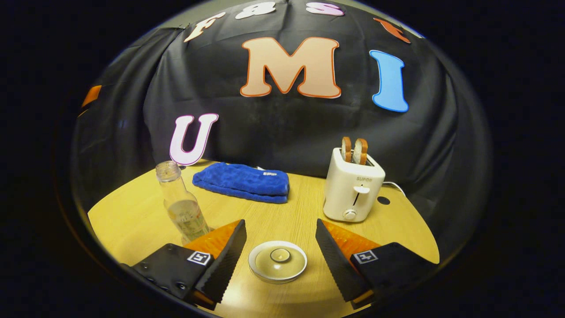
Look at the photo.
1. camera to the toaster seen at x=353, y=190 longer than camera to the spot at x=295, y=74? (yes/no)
no
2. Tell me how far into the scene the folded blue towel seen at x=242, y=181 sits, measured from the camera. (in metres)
~0.446 m
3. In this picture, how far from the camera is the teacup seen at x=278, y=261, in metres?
~0.159 m
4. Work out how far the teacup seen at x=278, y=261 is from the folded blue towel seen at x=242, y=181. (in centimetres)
~32.7 cm
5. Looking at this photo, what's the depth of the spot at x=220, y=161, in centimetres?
~67.9 cm
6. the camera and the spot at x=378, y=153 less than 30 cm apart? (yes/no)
no
